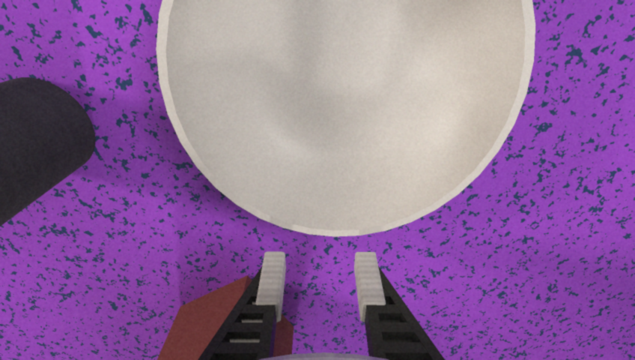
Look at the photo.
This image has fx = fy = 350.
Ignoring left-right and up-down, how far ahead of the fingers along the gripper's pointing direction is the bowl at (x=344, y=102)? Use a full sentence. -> Counting only the direction the gripper points, the bowl is ahead of the jaw tips by 4 centimeters.
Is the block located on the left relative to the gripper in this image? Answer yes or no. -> Yes
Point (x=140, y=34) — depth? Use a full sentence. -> From where the picture was taken, point (x=140, y=34) is about 14 centimeters away.
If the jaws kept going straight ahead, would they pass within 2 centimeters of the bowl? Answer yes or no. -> No
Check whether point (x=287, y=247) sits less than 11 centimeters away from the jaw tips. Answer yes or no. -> Yes
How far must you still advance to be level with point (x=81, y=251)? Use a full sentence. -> The remaining forward travel before the fingers are even with point (x=81, y=251) is 4 centimeters.
